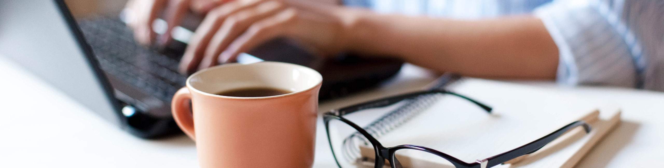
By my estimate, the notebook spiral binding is 39.1 centimeters from the camera.
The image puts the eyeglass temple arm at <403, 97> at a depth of 40.3 centimeters.
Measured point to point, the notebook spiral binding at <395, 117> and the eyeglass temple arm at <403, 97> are 2.0 centimeters apart.
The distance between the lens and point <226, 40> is 54.2 centimeters.
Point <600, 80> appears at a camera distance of 53.0 centimeters.
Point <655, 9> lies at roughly 55.7 centimeters from the camera.
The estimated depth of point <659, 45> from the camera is 55.7 centimeters.
